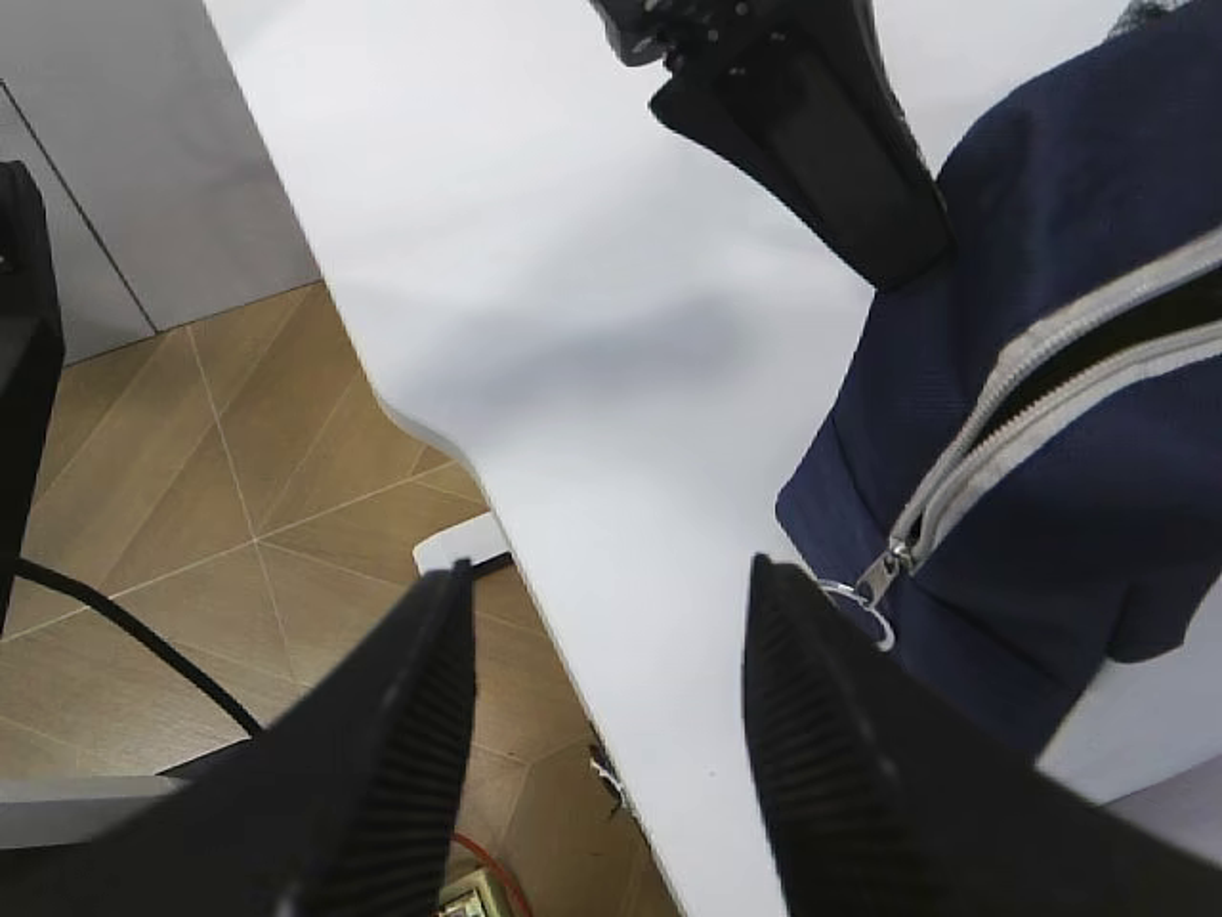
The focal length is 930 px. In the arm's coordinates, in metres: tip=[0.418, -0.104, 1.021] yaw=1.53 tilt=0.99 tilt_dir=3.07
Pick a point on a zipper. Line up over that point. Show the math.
Zipper: pixel (1152, 323)
Spot straight below the gripper: (565, 861)
Offset right in the image: about 0.110 m
Offset up in the image: about 0.072 m
Image right, in the arm's axes = (cos(yaw), sin(yaw)) = (cos(1.53), sin(1.53)) = (0.041, 0.999)
Image up, in the arm's axes = (-sin(yaw), cos(yaw)) = (-0.999, 0.041)
Move = offset right * image right + offset up * image up = 0.110 * (0.041, 0.999) + 0.072 * (-0.999, 0.041) = (-0.067, 0.113) m
Goal = tip + move = (0.418, -0.104) + (-0.067, 0.113) = (0.351, 0.009) m
Length of the move = sqrt((-0.067)^2 + 0.113^2) = 0.131 m
Lined up before moving (within 0.02 m)? 0.131 >= 0.02, so no
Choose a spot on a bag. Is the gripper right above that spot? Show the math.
Bag: pixel (1007, 482)
Spot straight below the gripper: (565, 861)
Offset right in the image: about 0.090 m
Offset up in the image: about 0.052 m
Image right, in the arm's axes = (cos(yaw), sin(yaw)) = (cos(1.53), sin(1.53)) = (0.041, 0.999)
Image up, in the arm's axes = (-sin(yaw), cos(yaw)) = (-0.999, 0.041)
Move = offset right * image right + offset up * image up = 0.090 * (0.041, 0.999) + 0.052 * (-0.999, 0.041) = (-0.048, 0.092) m
Goal = tip + move = (0.418, -0.104) + (-0.048, 0.092) = (0.370, -0.012) m
Length of the move = sqrt((-0.048)^2 + 0.092^2) = 0.104 m
Lined up (within 0.02 m)? 0.104 >= 0.02, so no
